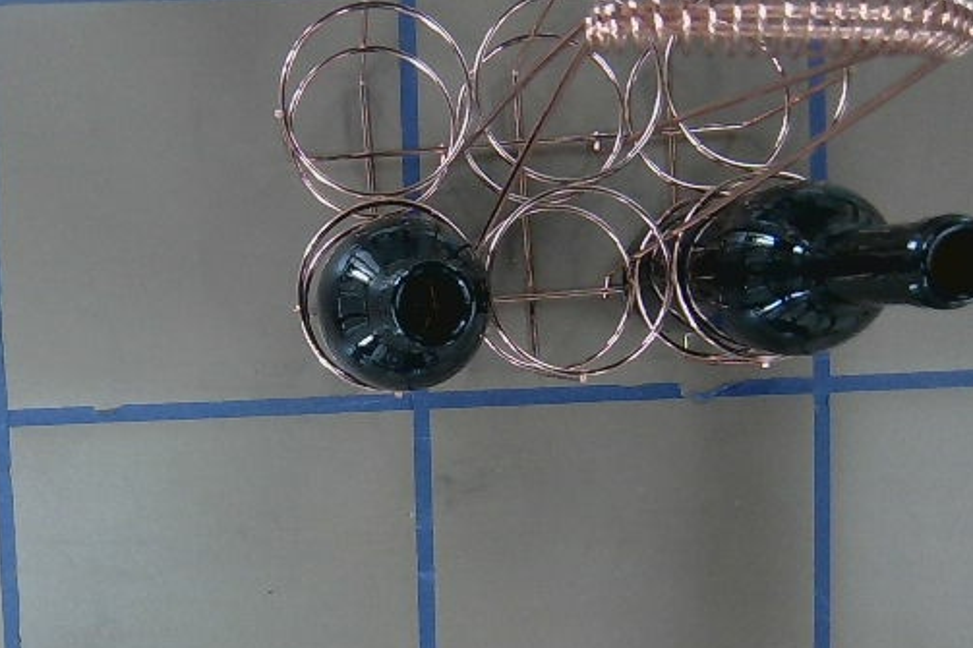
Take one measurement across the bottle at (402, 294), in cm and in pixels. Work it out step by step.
Real size ≈ 7.3 cm
Endpoints: (397, 212), (408, 390)
Apparent size = √((408 - 397)² + (390 - 212)²) = 178 px
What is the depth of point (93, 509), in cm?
52.3
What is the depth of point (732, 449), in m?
0.53
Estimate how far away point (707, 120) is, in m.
0.52
